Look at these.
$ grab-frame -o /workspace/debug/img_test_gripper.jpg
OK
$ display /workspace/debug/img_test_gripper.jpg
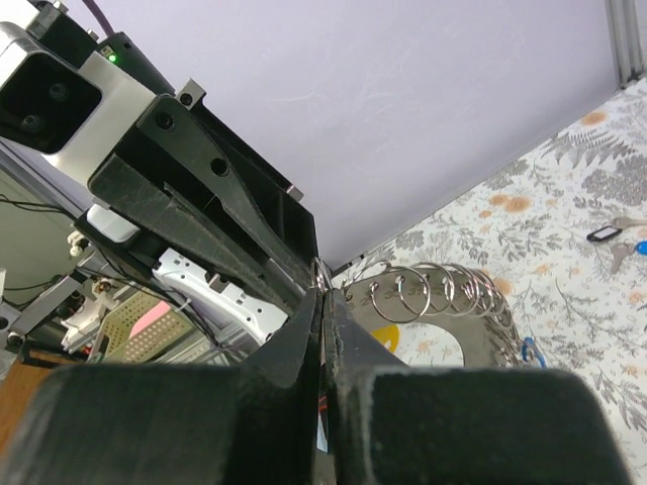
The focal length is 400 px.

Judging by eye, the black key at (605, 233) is 54cm from the camera.
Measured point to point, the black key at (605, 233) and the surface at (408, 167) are 37cm apart.
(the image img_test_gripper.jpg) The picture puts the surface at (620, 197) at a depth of 57cm.
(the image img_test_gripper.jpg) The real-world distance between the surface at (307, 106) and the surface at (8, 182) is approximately 53cm.
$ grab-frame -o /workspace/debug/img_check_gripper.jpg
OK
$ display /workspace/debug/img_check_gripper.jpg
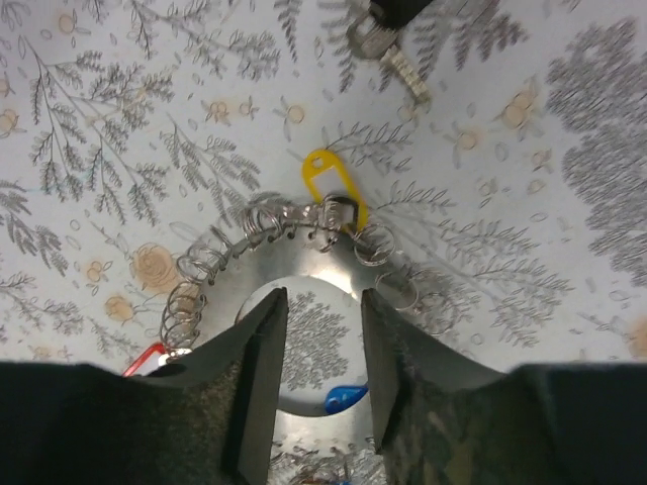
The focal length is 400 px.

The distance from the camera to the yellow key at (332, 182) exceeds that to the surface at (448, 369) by 13cm.
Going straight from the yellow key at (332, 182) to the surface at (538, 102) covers 11cm.
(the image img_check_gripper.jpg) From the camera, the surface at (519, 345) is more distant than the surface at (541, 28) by 3cm.
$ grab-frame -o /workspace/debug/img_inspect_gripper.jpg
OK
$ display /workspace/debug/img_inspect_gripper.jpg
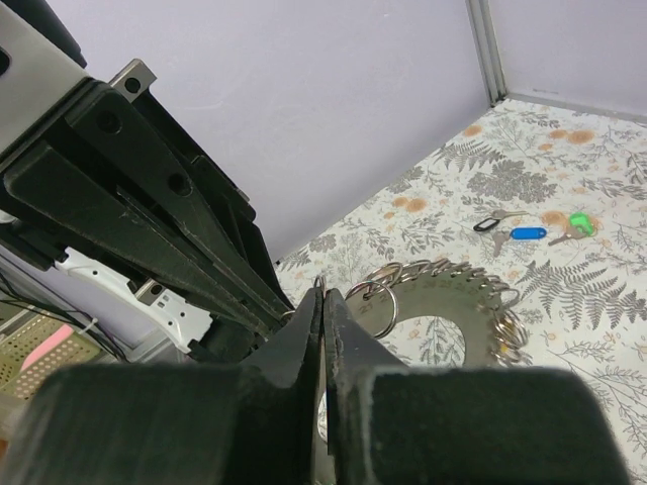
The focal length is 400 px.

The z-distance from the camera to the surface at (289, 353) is 9cm.
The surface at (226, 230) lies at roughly 19cm from the camera.
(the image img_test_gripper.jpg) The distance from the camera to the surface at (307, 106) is 70cm.
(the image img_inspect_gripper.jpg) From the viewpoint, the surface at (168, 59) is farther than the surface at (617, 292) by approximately 18cm.
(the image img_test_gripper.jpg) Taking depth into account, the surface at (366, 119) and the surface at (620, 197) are 43cm apart.
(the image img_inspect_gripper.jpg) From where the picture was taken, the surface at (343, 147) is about 84cm away.
